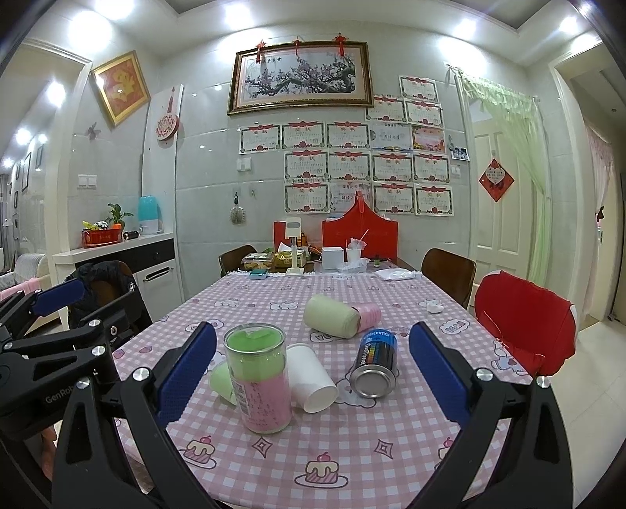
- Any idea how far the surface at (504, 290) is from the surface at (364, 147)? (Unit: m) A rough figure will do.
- 1.1 meters
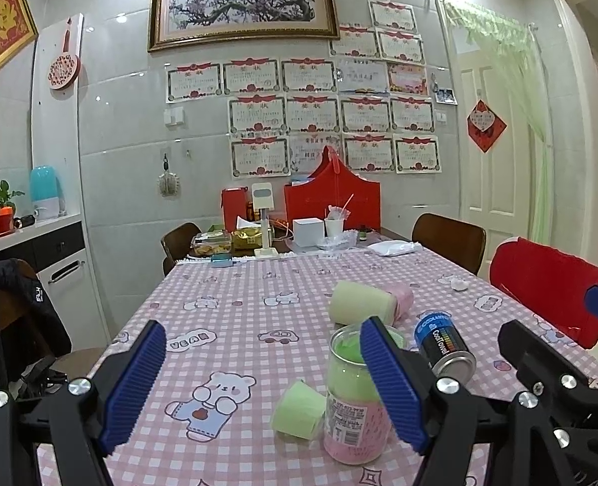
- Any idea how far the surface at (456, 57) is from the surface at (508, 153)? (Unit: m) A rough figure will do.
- 1.0 meters
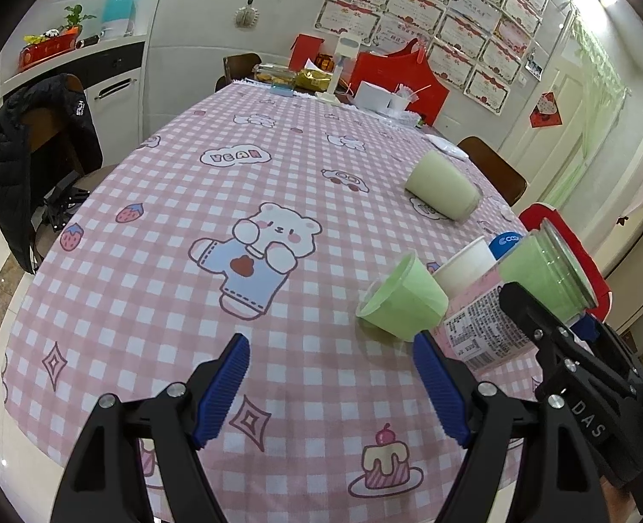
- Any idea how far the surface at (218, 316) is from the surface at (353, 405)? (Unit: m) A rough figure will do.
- 0.1 meters
